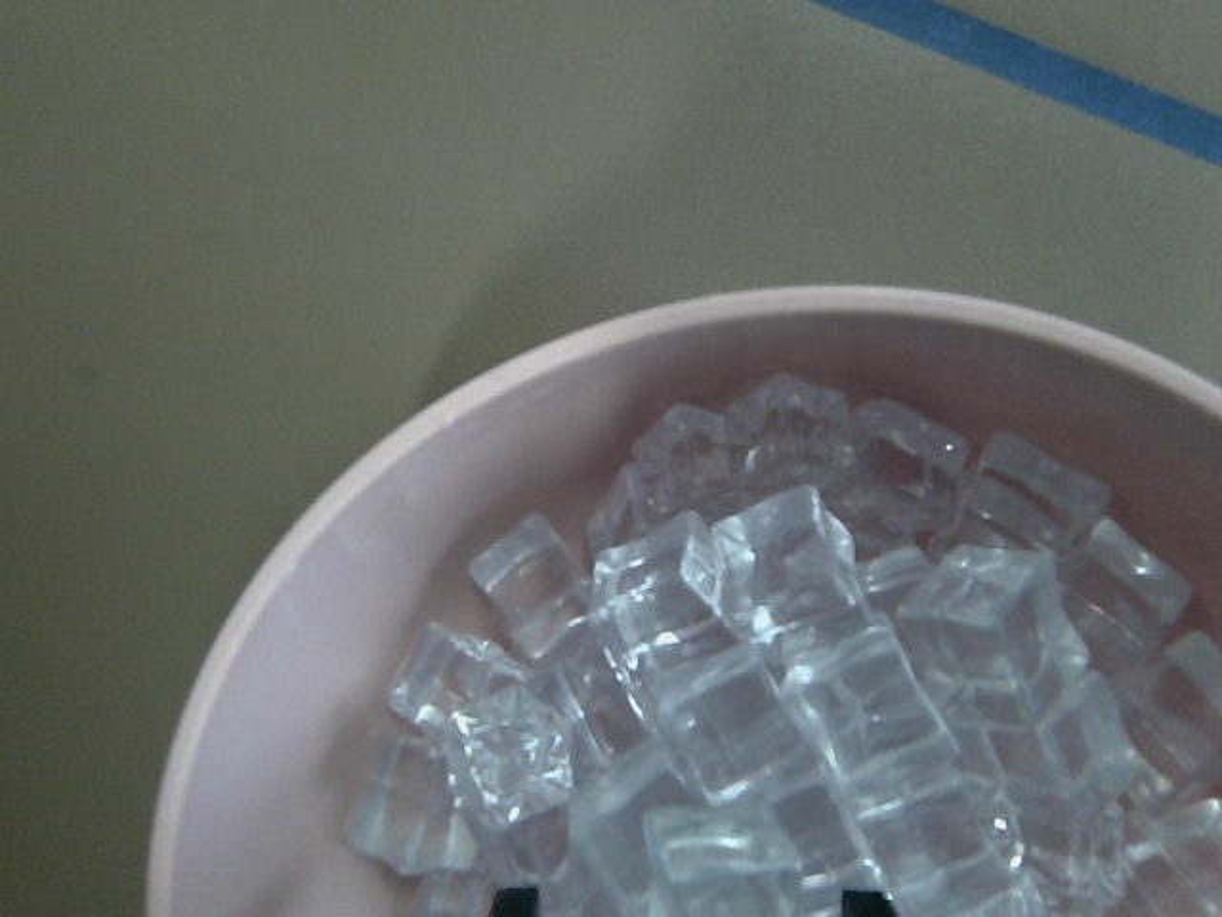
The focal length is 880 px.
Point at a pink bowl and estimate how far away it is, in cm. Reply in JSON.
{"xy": [264, 768], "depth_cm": 15.2}
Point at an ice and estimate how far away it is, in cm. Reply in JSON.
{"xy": [531, 581], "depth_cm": 18.6}
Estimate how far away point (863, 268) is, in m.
0.211
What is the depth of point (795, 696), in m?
0.163
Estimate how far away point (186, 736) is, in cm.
13.0
